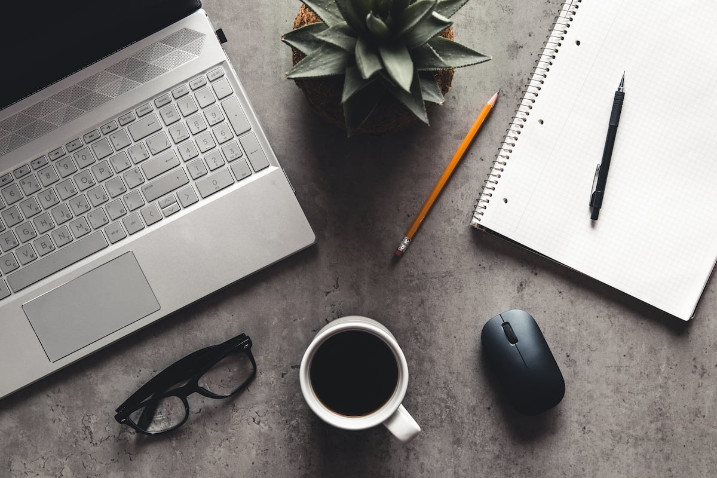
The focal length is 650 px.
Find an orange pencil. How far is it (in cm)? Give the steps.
Pixel: (445, 176)
Opposite edges: (397, 255), (498, 92)
Size in the image = sqrt((498 - 397)^2 + (255 - 92)^2) = 192 px
Real size: about 18.6 cm
Distance = focal length * real size / size in the image = 650 * 18.6 / 192 = 63.0 cm
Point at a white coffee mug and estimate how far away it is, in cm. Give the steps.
Pixel: (383, 411)
Opposite edges: (322, 328), (405, 441)
Size in the image = sqrt((405 - 322)^2 + (441 - 328)^2) = 140 px
Real size: about 11.9 cm
Distance = focal length * real size / size in the image = 650 * 11.9 / 140 = 55.2 cm
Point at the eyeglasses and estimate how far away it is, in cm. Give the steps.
Pixel: (187, 381)
Opposite edges: (120, 423), (251, 349)
Size in the image = sqrt((251 - 120)^2 + (423 - 349)^2) = 150 px
Real size: about 14.5 cm
Distance = focal length * real size / size in the image = 650 * 14.5 / 150 = 62.8 cm
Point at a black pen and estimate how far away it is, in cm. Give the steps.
Pixel: (607, 153)
Opposite edges: (591, 218), (623, 72)
Size in the image = sqrt((623 - 591)^2 + (218 - 72)^2) = 149 px
Real size: about 13.9 cm
Distance = focal length * real size / size in the image = 650 * 13.9 / 149 = 60.6 cm
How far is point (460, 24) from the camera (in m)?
0.626
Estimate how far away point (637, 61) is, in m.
0.603
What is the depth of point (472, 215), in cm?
62.9
